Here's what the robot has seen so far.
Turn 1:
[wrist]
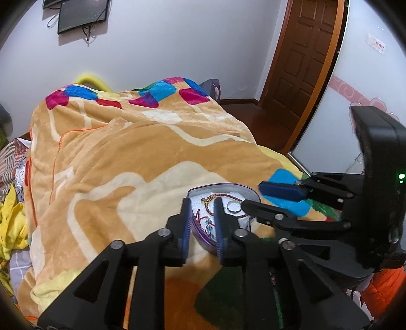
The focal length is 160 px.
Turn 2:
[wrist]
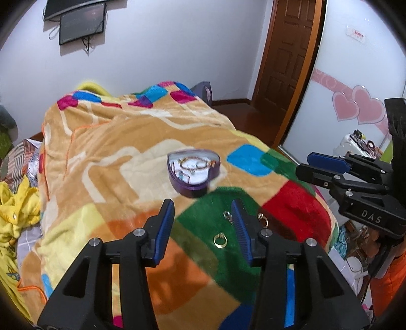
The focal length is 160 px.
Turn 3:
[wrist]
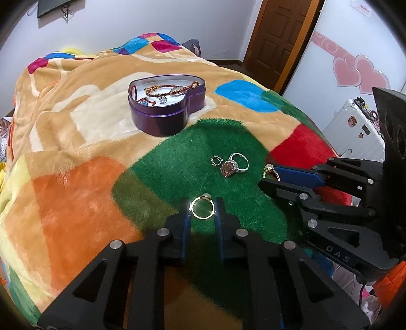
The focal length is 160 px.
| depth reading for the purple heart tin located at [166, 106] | 5.3 inches. |
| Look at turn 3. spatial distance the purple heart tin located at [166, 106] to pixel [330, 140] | 33.9 inches. |
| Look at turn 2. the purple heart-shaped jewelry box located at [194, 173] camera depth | 10.6 inches. |
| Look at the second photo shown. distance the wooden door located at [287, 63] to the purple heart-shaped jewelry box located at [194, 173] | 76.1 inches. |
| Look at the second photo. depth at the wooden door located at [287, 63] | 54.5 inches. |
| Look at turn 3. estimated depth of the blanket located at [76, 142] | 5.4 inches. |
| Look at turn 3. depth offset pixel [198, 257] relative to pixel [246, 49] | -61.0 inches. |
